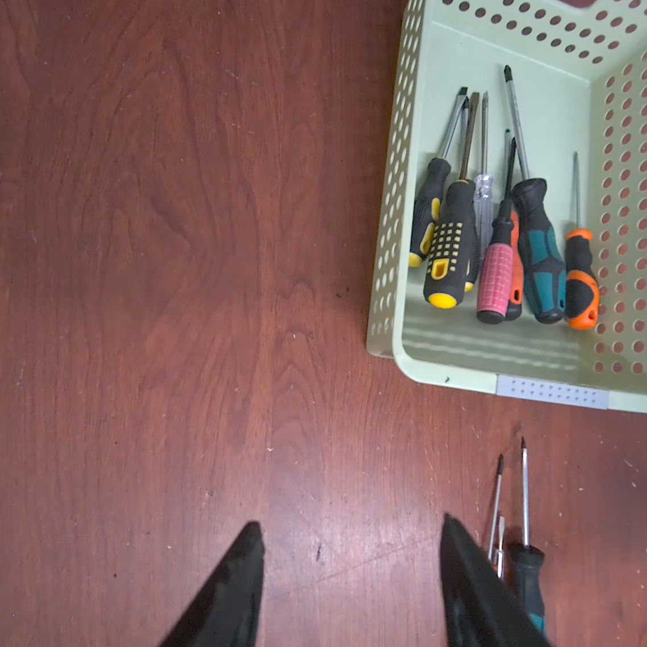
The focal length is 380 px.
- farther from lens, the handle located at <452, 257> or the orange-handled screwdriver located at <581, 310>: The orange-handled screwdriver
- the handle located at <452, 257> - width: 3 centimeters
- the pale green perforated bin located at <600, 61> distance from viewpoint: 35 centimeters
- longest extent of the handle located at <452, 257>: 10 centimeters
